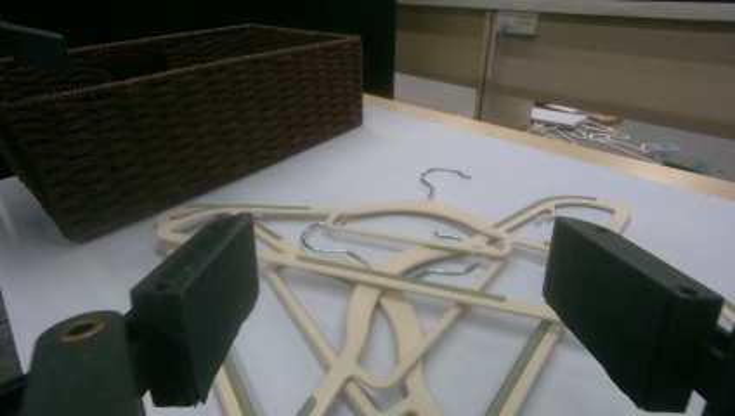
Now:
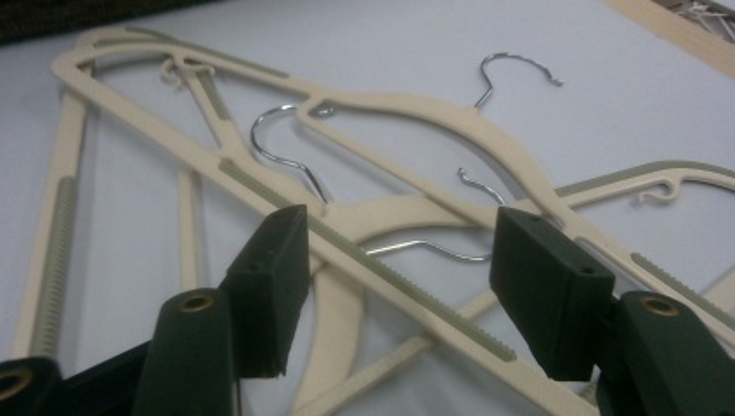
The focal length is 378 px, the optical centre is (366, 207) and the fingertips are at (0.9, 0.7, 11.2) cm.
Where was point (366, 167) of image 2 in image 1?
[380, 242]
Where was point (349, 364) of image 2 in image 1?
[420, 332]
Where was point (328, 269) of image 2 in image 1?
[385, 294]
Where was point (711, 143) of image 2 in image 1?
[561, 185]
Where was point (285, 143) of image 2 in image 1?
[323, 243]
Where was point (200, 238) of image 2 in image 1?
[301, 306]
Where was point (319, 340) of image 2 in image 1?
[397, 327]
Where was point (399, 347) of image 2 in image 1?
[443, 318]
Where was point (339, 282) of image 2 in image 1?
[394, 299]
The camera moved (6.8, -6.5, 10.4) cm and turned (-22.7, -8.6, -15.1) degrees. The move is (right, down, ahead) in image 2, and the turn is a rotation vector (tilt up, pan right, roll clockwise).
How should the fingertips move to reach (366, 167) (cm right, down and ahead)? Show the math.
In image 1: (380, 242)
Lens distortion: small
With the camera's turn undone = (380, 242) rotated by (22.7, 8.6, 15.1) degrees = (450, 100)
Shift in x = 450 − 366 = 84 px
Pixels from centre = 450 − 366 = 84 px
Depth = (focal length × move right − pixels from centre × move ahead) ÷ shift = (378 × 6.8 − 84 × 10.4) ÷ 84 = (2570.4 − 873.6) ÷ 84 = 1696.8 ÷ 84 = 20.2 cm
Right of the camera = (x − centre x) × depth ÷ focal length = (366 − 366) × 20.2 ÷ 378 = 0.0 cm
Down from the camera = (y − centre y) × depth ÷ focal length = (167 − 207) × 20.2 ÷ 378 = -2.1 cm
Offset = (right, down, depth) − fingertips = (0.0, -2.1, 20.2) − (0.9, 0.7, 11.2) = (-0.9, -2.8, 9.0) cm
Between the fingers? no
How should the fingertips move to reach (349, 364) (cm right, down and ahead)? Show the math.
In image 1: (420, 332)
Lens distortion: small
With the camera's turn undone = (420, 332) rotated by (22.7, 8.6, 15.1) degrees = (460, 197)
Shift in y = 197 − 364 = -167 px
Pixels from centre = 197 − 207 = -10 px
Depth = (focal length × move down − pixels from centre × move ahead) ÷ shift = (378 × (-6.5) − (-10) × 10.4) ÷ (-167) = (-2457 − (-104)) ÷ (-167) = -2353 ÷ (-167) = 14.1 cm
Right of the camera = (x − centre x) × depth ÷ focal length = (349 − 366) × 14.1 ÷ 378 = -0.6 cm
Down from the camera = (y − centre y) × depth ÷ focal length = (364 − 207) × 14.1 ÷ 378 = 5.9 cm
Offset = (right, down, depth) − fingertips = (-0.6, 5.9, 14.1) − (0.9, 0.7, 11.2) = (-1.5, 5.2, 2.9) cm
Between the fingers? no
